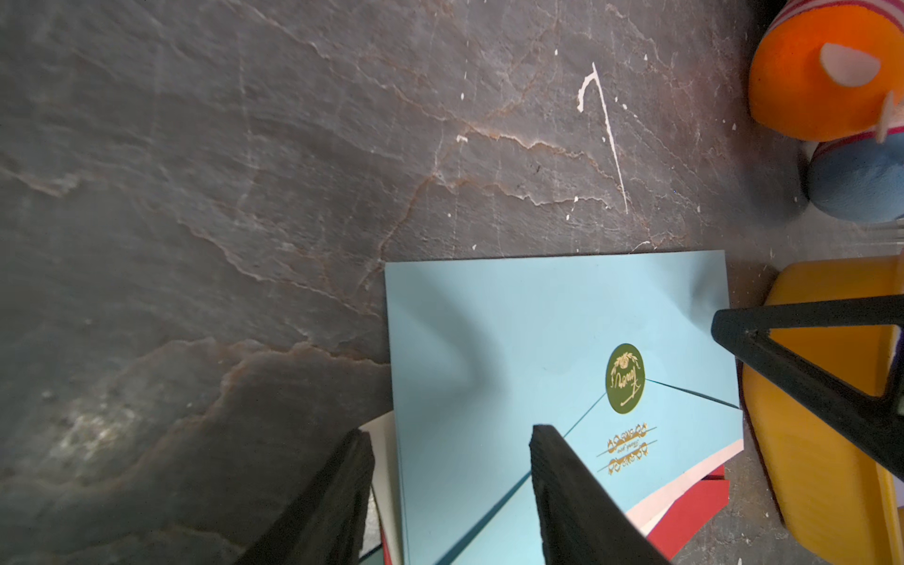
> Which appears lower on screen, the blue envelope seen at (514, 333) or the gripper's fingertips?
The gripper's fingertips.
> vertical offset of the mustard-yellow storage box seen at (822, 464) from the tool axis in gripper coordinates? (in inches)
4.4 down
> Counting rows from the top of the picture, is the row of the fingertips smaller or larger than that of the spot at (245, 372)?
Larger.
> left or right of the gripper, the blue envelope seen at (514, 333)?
right
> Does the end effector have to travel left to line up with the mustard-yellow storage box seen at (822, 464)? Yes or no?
No.
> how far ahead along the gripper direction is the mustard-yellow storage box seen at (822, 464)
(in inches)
2.7
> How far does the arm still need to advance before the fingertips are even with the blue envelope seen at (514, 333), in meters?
0.038
